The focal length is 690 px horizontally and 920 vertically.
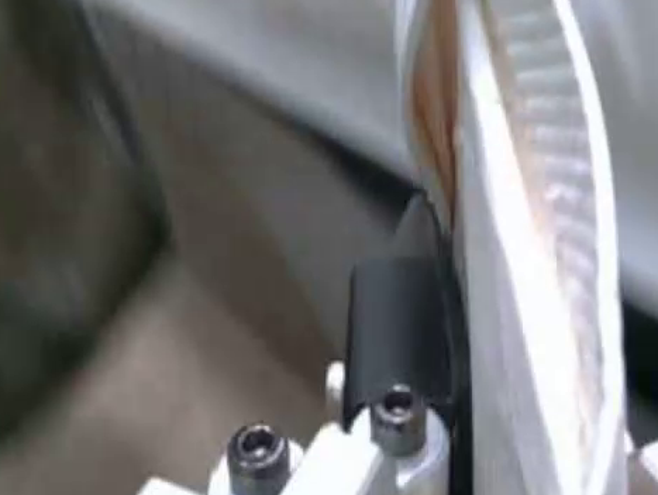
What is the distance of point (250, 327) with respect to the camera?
0.737 metres

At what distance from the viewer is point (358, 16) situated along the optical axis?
0.370m

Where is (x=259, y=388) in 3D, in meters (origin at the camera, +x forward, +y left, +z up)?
(0.689, 0.067, -0.104)

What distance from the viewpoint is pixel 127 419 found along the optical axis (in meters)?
0.667

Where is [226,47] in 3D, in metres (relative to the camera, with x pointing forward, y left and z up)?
(0.495, 0.072, 0.107)

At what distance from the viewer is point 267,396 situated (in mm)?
682

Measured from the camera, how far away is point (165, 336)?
72.8 centimetres

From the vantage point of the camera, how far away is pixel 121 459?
641 mm

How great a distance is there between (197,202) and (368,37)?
485 millimetres

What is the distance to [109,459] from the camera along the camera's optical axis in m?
0.641

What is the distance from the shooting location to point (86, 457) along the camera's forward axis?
0.643 m

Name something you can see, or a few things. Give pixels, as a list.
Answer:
- crushed red-and-white paper cup (530, 205)
